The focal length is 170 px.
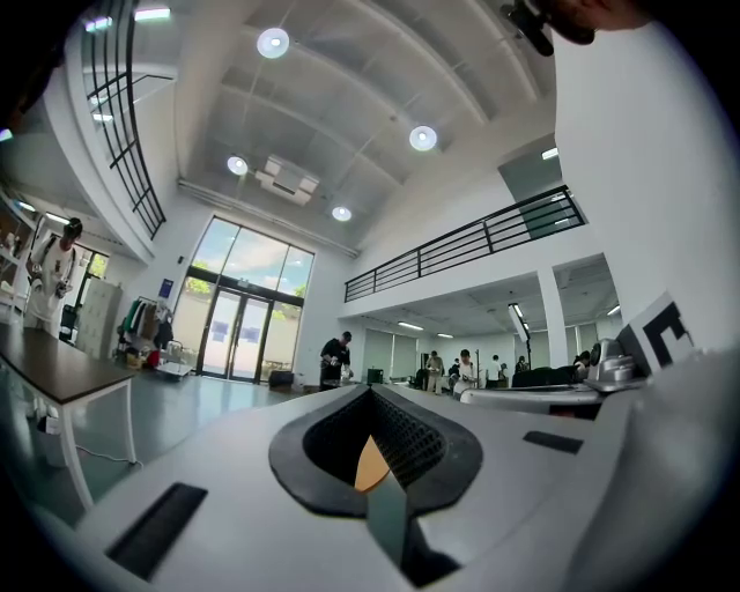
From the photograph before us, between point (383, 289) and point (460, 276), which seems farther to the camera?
point (383, 289)

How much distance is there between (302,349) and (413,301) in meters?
3.16

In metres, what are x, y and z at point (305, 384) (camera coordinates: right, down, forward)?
(-1.645, 2.264, 4.238)

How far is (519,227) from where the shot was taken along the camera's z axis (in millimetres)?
2016

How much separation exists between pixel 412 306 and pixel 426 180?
10.190ft

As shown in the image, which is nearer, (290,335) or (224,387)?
(224,387)

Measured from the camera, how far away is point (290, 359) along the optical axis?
14.287 ft

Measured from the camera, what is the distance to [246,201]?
3.84m

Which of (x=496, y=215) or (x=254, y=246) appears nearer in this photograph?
(x=496, y=215)

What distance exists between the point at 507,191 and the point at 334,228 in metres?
4.80

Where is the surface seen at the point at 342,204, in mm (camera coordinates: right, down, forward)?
(-756, -2891, 4880)

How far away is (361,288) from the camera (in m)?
4.96

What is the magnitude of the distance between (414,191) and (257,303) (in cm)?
492.5

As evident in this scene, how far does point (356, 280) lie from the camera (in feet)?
17.20

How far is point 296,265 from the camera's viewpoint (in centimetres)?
494.3

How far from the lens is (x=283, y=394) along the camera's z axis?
132.07 inches

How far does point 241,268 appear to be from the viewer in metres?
3.96
